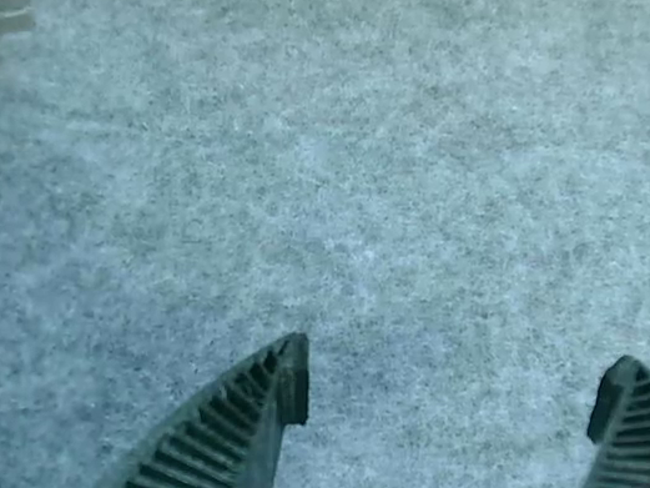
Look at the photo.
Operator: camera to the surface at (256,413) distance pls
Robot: Approximately 3.9in.
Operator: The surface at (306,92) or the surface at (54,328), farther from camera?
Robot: The surface at (306,92).
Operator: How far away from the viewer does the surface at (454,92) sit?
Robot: Approximately 7.8in.
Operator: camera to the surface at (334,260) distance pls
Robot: Approximately 6.8in.
